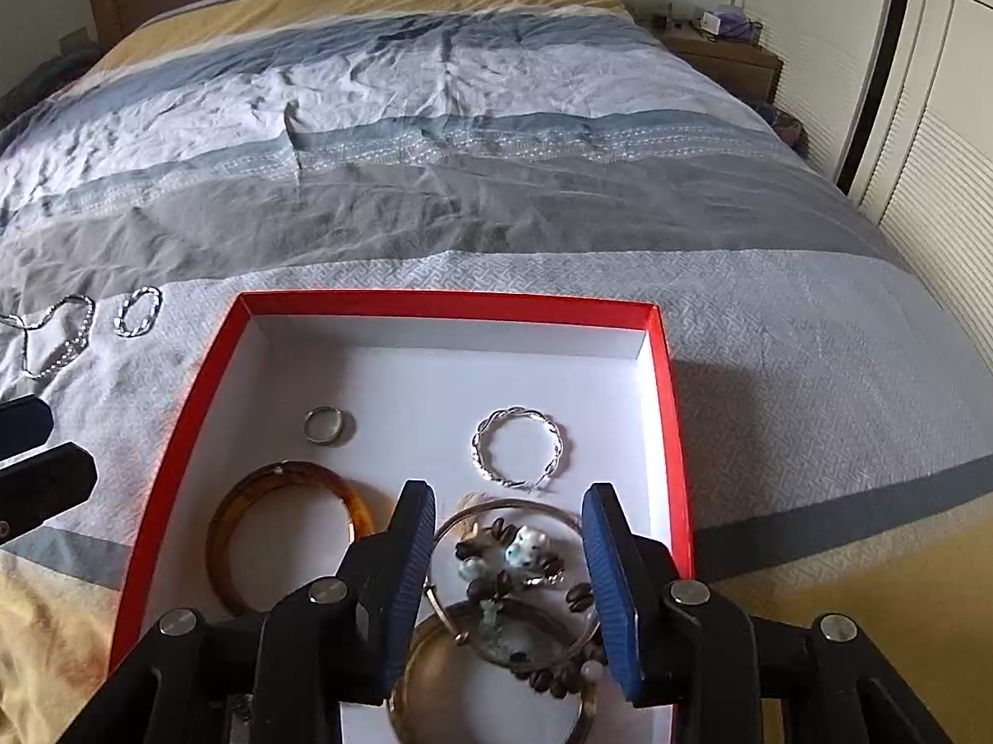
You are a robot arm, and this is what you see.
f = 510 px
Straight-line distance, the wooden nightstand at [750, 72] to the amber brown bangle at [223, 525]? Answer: 166.7 centimetres.
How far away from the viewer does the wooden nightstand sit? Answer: 123.2 centimetres.
